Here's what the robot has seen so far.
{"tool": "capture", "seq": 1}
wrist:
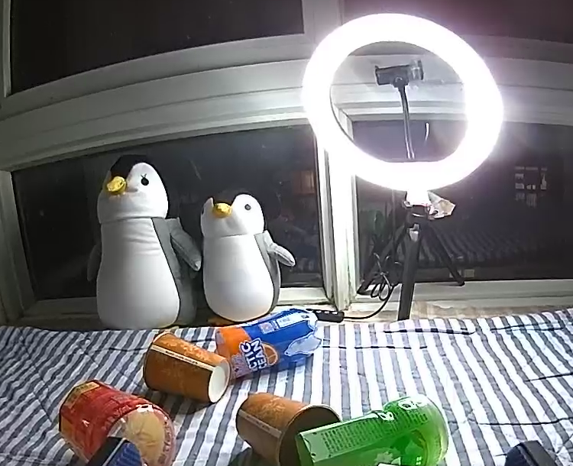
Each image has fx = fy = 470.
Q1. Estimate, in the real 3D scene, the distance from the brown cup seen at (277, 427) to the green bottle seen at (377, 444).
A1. 3.3 inches

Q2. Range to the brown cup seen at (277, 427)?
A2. 14.6 inches

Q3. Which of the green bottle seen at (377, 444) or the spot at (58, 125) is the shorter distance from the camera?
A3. the green bottle seen at (377, 444)

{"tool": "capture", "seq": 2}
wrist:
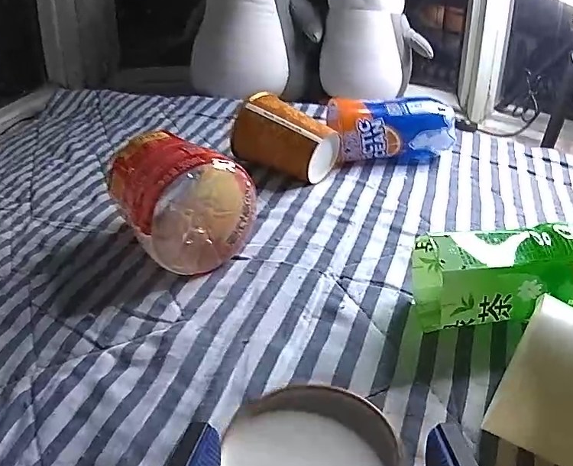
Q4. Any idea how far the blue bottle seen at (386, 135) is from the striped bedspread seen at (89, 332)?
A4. 13.0 inches

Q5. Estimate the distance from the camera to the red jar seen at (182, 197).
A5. 11.9 inches

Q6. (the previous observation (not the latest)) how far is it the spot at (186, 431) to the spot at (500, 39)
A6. 30.0 inches

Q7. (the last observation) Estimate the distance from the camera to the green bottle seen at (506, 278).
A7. 9.9 inches

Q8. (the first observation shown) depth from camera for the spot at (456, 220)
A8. 32.2 inches

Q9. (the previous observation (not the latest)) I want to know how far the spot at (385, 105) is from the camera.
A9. 28.0 inches

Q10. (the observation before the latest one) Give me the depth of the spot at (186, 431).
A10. 18.6 inches

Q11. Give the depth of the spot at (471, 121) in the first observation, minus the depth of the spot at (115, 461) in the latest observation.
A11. 14.6 inches

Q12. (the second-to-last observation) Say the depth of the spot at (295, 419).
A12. 14.6 inches

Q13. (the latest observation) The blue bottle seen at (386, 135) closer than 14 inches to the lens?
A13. no

